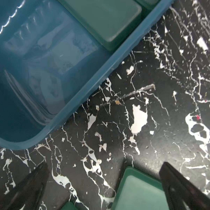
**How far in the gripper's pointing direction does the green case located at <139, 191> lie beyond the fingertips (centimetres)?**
Looks like 2.2 cm.

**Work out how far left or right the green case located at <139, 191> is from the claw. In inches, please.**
For the green case located at <139, 191>: 1.7 in to the right.

